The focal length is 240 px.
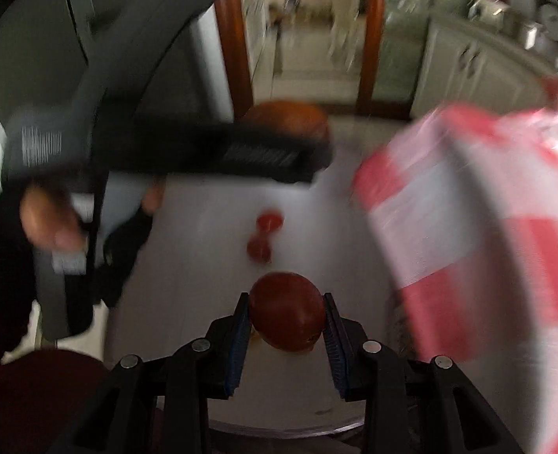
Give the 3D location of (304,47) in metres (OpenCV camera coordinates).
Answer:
(0.283, -2.183, 2.330)

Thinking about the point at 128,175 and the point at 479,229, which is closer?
the point at 128,175

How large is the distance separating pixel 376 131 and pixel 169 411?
1.495m

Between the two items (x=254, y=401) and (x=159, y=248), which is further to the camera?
(x=159, y=248)

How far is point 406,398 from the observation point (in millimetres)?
47

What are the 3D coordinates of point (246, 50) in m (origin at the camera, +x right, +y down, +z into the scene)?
(-0.187, -0.998, 1.092)

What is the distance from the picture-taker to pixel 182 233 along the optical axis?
342 mm

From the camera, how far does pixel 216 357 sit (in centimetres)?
7.2

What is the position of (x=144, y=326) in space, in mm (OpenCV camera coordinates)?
(-180, 129, 266)

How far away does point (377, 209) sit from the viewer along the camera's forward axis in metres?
0.151

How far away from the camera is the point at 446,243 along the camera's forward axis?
0.114 metres

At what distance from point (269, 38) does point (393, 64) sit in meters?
2.479

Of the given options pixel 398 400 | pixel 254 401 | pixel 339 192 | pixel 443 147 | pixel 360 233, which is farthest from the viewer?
pixel 339 192

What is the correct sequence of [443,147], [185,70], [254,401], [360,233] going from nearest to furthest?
1. [443,147]
2. [254,401]
3. [360,233]
4. [185,70]

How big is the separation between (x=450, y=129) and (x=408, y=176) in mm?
48

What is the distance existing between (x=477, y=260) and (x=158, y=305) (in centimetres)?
33.5

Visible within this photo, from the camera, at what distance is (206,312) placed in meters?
0.287

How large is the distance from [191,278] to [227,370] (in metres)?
0.271

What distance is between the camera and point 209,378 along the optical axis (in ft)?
0.206

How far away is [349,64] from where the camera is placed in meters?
1.839

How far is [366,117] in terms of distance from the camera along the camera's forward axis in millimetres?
1366

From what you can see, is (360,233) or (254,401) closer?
(254,401)

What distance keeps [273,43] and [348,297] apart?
11.490ft
